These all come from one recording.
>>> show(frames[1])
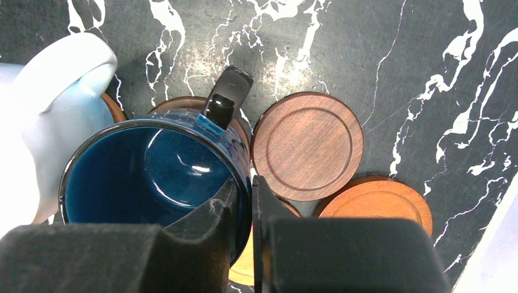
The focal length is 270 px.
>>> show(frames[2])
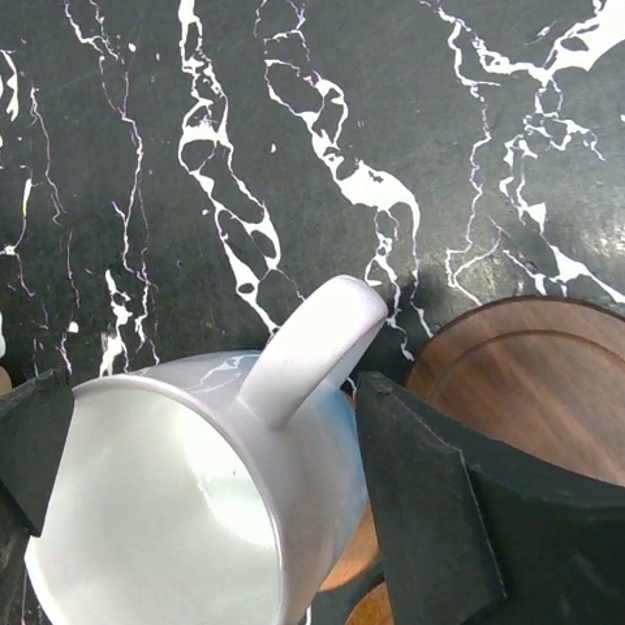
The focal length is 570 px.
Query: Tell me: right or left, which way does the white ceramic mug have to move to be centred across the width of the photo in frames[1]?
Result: right
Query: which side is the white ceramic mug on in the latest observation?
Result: left
